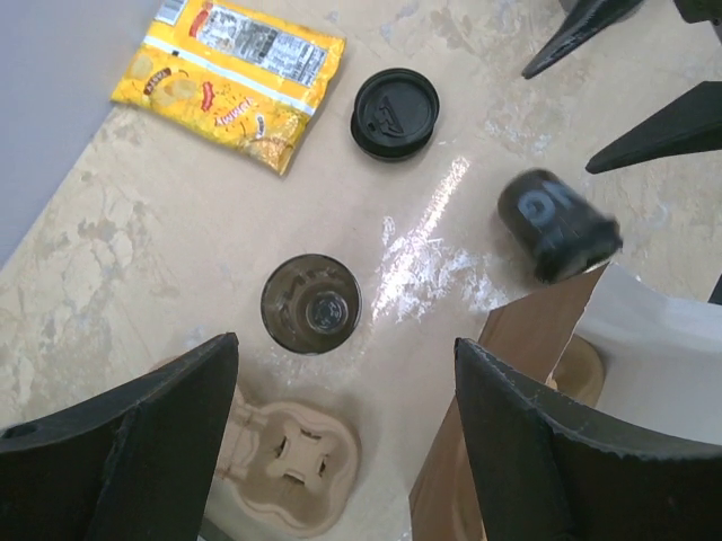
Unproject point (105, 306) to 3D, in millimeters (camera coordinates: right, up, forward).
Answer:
(-298, -36, 495)

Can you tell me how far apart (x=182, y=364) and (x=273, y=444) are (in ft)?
1.10

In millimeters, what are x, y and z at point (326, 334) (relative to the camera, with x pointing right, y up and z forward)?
(-44, -64, 467)

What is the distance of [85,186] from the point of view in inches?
20.55

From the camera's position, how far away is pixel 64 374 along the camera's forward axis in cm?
48.4

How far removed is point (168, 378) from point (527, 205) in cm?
37.3

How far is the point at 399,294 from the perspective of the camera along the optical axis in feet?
1.55

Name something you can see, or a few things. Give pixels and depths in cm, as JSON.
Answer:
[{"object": "pulp cup carrier", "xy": [288, 457], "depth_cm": 42.4}]

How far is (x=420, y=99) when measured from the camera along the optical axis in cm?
48.3

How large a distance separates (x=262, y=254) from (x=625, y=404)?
41.1 centimetres

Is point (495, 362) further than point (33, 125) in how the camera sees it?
No

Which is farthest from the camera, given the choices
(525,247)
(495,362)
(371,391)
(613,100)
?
(613,100)

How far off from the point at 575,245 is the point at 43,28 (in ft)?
1.80

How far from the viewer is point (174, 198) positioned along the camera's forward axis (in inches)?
20.11

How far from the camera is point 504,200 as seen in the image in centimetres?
43.3

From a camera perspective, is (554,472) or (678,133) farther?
(678,133)

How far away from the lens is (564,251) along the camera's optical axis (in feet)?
1.26

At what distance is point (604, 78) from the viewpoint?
500mm
